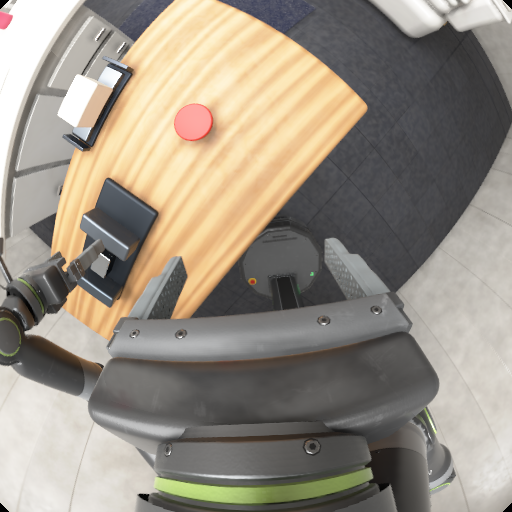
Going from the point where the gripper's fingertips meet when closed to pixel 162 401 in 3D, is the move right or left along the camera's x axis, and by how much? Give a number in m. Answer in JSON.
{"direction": "left", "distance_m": 0.024}

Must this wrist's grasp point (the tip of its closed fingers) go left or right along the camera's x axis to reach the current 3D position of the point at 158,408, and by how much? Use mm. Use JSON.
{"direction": "left", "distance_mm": 25}

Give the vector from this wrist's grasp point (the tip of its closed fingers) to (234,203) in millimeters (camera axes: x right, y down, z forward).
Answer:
(-50, -128, 339)

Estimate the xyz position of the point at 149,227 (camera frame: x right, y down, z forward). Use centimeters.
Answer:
(-27.3, -7.3, 50.1)

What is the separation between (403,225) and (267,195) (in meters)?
1.503

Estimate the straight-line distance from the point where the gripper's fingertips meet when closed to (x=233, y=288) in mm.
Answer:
1524

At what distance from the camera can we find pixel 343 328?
6.4cm

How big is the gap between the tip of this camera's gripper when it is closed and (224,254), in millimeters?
410

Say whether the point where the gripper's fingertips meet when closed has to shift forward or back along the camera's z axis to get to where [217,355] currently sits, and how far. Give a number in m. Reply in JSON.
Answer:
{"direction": "back", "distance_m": 0.103}

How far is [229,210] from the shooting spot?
510mm

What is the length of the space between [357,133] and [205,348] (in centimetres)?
151.4

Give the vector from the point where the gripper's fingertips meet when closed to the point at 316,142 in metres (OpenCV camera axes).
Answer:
(0.142, -0.266, 0.273)

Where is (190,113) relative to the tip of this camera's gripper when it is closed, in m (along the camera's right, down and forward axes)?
(-0.136, -0.301, 0.204)

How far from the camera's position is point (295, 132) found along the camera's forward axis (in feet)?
1.399

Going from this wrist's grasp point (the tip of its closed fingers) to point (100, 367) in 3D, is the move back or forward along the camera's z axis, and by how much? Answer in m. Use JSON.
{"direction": "forward", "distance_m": 0.101}

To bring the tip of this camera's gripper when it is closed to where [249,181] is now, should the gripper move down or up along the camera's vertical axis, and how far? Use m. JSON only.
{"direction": "up", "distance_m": 0.175}

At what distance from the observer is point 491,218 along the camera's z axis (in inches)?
41.52

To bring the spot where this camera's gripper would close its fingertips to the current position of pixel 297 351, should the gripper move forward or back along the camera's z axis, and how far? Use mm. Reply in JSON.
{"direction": "back", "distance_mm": 104}

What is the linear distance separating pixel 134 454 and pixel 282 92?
1.927m

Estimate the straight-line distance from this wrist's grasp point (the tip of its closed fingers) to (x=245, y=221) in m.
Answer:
0.372
